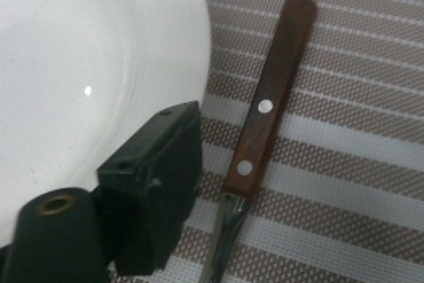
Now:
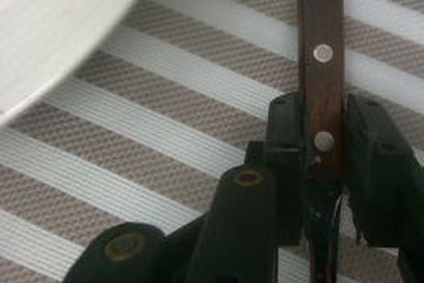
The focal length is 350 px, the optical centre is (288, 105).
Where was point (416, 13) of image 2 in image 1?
[399, 140]
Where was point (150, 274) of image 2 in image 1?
on the gripper
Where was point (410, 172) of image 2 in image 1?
on the gripper
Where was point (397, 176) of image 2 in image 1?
on the gripper
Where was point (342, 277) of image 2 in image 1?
out of view
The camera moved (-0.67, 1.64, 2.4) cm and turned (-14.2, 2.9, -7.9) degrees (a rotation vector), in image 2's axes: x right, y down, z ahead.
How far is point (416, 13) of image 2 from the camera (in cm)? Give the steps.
Match in image 1: (399, 140)
Lens distortion: small
With the camera's turn undone = (399, 140) rotated by (14.2, -2.9, 7.9) degrees = (380, 67)
Parallax in y = 67 − 13 = 54 px
Pixels from centre = 67 − 105 = -38 px
Depth = (focal length × move down − pixels from centre × move ahead) ÷ parallax = (350 × 1.64 − (-38) × 2.4) ÷ 54 = (574 − (-91.2)) ÷ 54 = 665.2 ÷ 54 = 12.3 cm
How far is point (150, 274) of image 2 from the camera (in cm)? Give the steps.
Match in image 1: it moves with the camera, so can't triangulate
Depth by eye ≈ 5.1 cm
